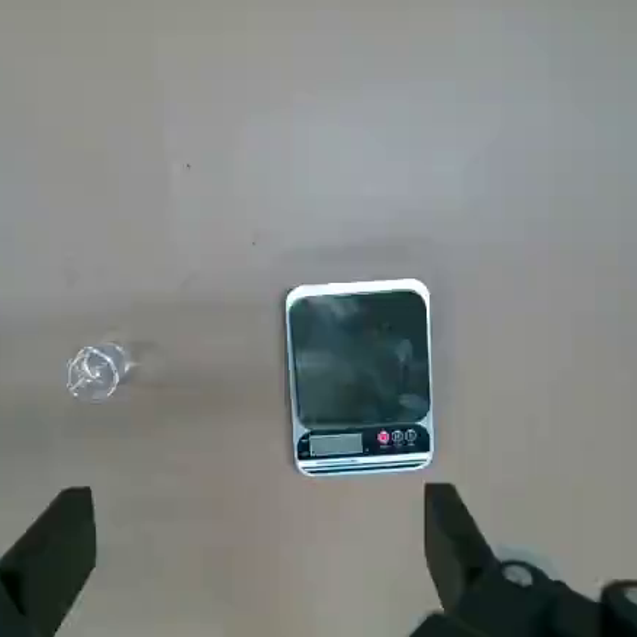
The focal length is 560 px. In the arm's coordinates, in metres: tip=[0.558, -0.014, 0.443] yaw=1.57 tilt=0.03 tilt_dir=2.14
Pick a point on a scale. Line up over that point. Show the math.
Scale: pixel (359, 372)
Where the gripper would land: (277, 303)
Offset right in the image ≈ 0.083 m
Offset up in the image ≈ -0.070 m
Image right, in the arm's axes = (cos(yaw), sin(yaw)) = (cos(1.57), sin(1.57)) = (0.001, 1.000)
Image up, in the arm's axes = (-sin(yaw), cos(yaw)) = (-1.000, 0.001)
Move = offset right × image right + offset up × image up = 0.083 × (0.001, 1.000) + (-0.070) × (-1.000, 0.001) = (0.070, 0.083) m
Target = tip + move = (0.558, -0.014) + (0.070, 0.083) = (0.628, 0.069) m
Length of the move = √(0.070² + 0.083²) = 0.109 m
Lined up to begin with (within 0.02 m)? 0.109 ≥ 0.02, so no
